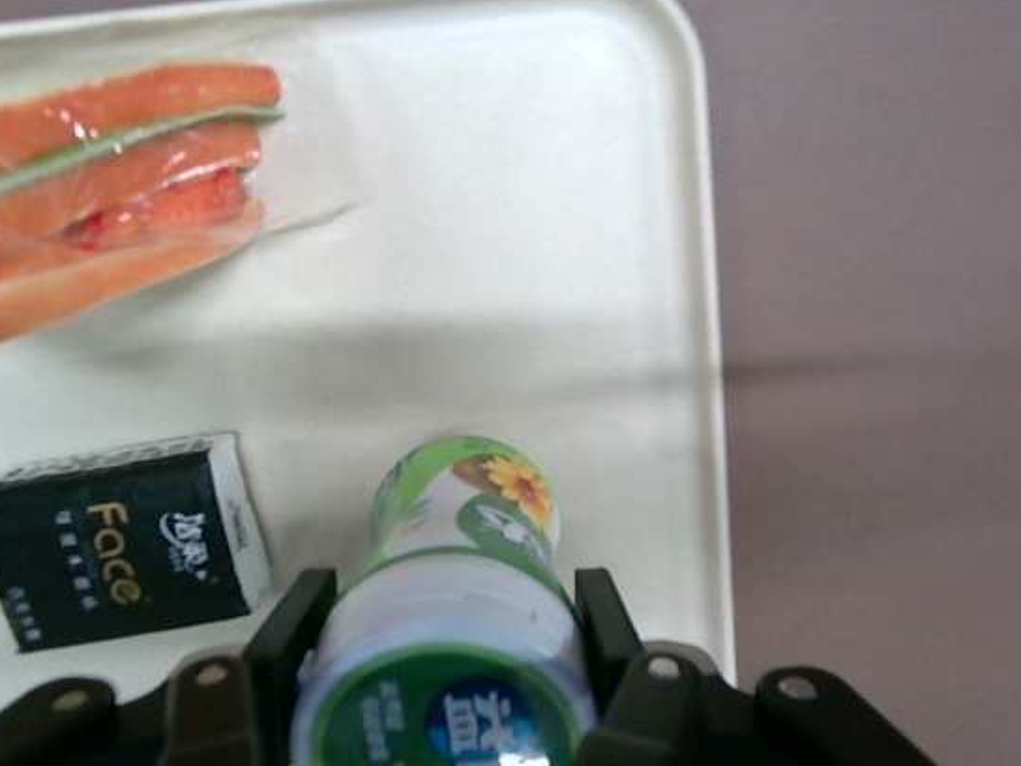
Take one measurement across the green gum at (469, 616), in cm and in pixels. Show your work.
Physical span ≈ 4.4 cm
Edges: (328, 616), (574, 616)
Span in the image = 574 - 328 = 246 px
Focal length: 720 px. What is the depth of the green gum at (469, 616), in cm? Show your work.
Depth = focal length × physical span / span in the image = 720 × 4.4 / 246 = 12.9 cm
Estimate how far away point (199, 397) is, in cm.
23.0
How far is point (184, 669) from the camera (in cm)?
10.5
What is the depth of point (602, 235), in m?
0.223
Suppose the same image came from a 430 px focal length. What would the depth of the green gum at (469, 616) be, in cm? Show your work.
Depth = focal length × physical span / span in the image = 430 × 4.4 / 246 = 7.7 cm
